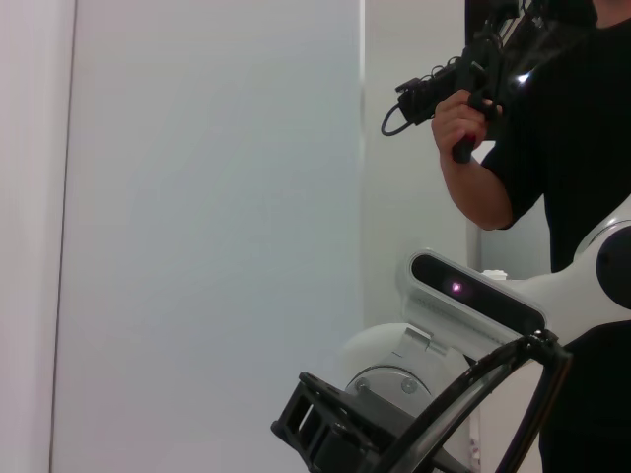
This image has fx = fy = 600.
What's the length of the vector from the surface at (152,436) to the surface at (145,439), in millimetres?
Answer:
10 millimetres
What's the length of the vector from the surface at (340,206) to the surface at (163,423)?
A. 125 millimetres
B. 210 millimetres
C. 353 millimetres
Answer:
C
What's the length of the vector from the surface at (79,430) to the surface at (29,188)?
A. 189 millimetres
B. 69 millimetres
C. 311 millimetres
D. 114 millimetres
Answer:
C
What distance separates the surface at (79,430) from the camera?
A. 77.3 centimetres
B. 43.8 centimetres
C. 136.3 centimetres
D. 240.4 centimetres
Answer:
A
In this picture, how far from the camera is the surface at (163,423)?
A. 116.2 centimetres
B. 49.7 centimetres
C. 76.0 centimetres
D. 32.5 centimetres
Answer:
C
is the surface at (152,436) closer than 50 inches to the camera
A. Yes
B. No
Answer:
A
